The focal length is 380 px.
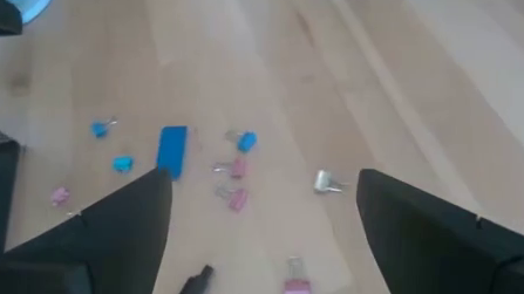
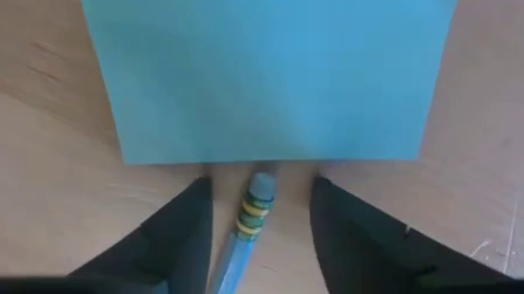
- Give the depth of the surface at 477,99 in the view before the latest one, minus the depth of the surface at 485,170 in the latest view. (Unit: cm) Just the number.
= 19.8
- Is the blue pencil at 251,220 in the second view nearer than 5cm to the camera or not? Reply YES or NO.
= NO
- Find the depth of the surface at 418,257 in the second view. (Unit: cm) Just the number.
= 6.3
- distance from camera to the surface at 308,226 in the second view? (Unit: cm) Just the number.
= 10.4
